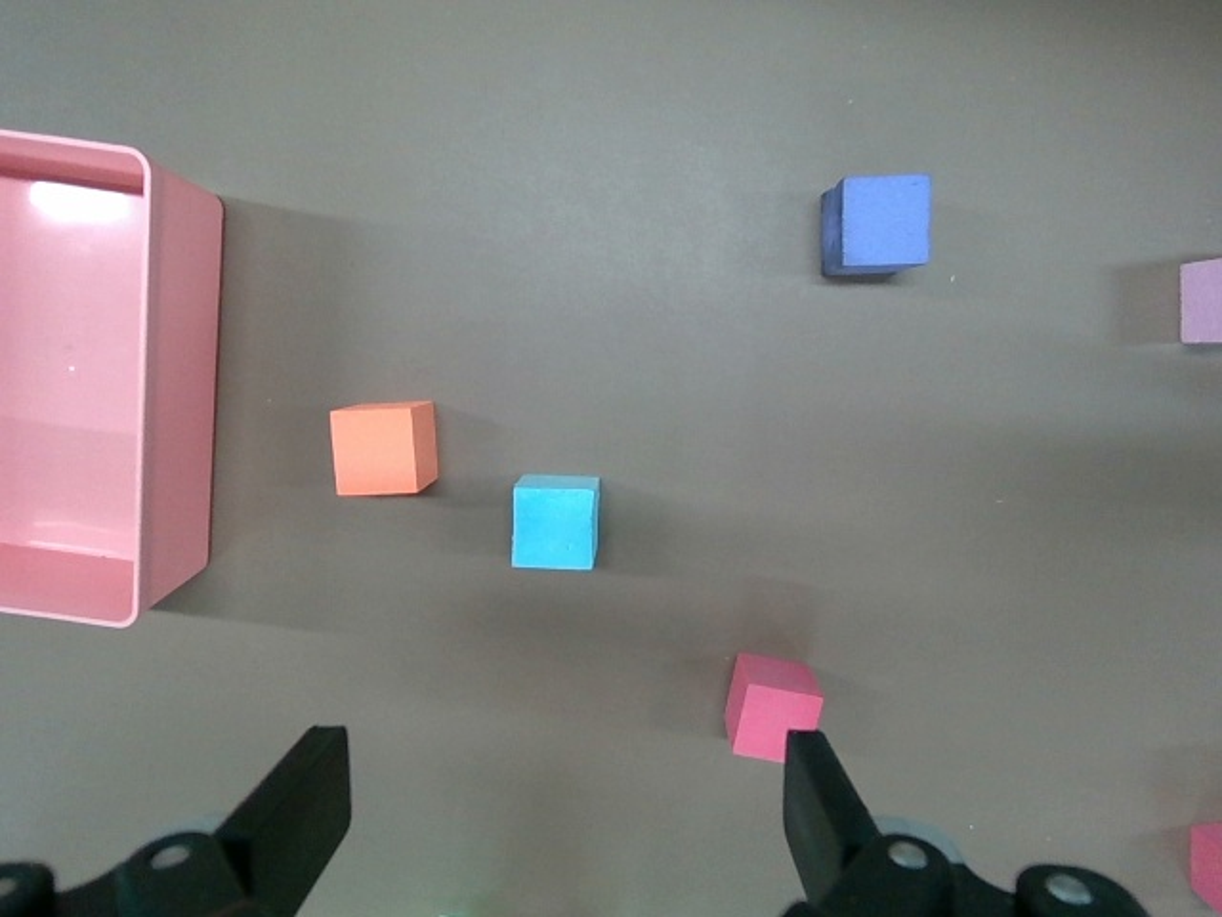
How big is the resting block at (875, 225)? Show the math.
Real size ≈ 7.2 cm
Edges: (823, 225), (928, 225)
Size in the image = 928 − 823 = 105 px
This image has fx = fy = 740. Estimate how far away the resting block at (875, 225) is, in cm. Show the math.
Depth = focal length × real size ÷ size in the image = 740 × 7.2 ÷ 105 = 50.7 cm
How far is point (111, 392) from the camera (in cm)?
58.7
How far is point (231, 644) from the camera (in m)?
0.62
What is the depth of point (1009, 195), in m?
0.55
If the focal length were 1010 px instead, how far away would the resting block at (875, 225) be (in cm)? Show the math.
Depth = focal length × real size ÷ size in the image = 1010 × 7.2 ÷ 105 = 69.3 cm
